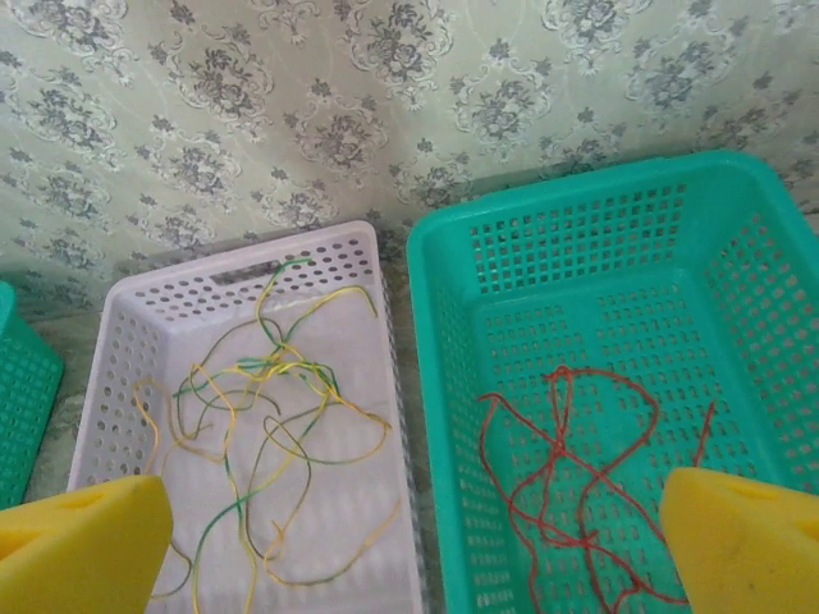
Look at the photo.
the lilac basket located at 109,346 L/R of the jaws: Left
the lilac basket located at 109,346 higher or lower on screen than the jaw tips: Higher
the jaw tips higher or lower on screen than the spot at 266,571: Higher
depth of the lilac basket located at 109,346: 43.0cm
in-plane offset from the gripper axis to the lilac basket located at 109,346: Left 26.2cm / down 14.2cm
